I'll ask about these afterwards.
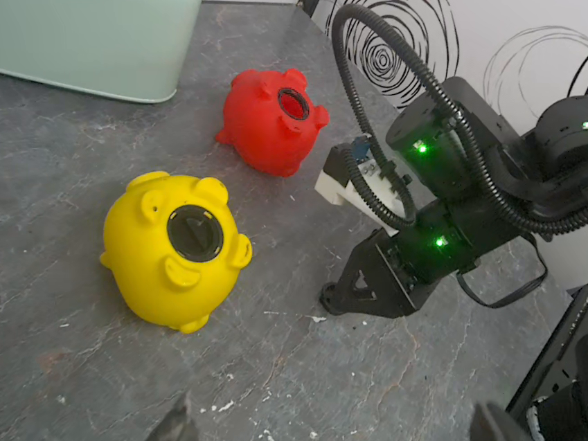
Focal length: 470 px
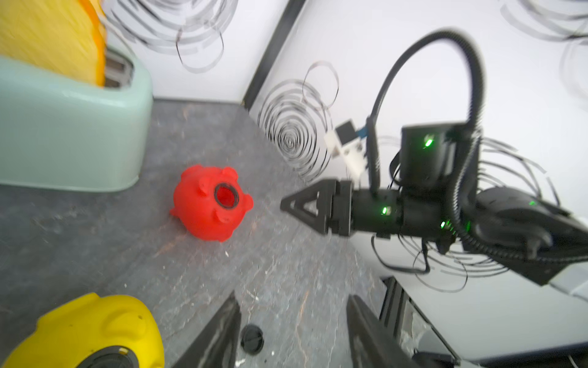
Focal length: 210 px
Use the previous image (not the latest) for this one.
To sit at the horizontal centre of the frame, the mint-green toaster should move right.
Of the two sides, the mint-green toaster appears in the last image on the left.
